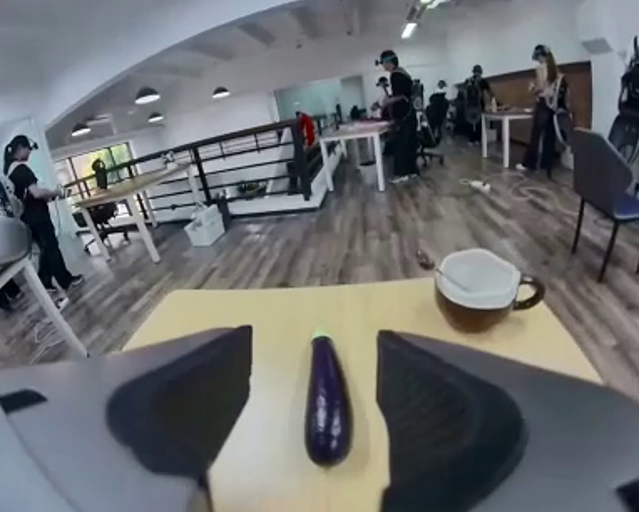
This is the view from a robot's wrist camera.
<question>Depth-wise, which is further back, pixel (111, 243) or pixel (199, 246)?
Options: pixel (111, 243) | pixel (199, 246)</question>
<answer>pixel (111, 243)</answer>
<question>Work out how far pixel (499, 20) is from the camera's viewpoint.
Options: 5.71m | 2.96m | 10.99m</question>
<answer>2.96m</answer>
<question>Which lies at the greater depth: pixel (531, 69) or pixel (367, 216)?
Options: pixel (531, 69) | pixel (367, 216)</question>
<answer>pixel (531, 69)</answer>
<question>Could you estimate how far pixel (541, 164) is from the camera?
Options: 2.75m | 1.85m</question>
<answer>2.75m</answer>
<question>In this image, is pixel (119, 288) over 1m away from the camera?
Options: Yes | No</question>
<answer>Yes</answer>
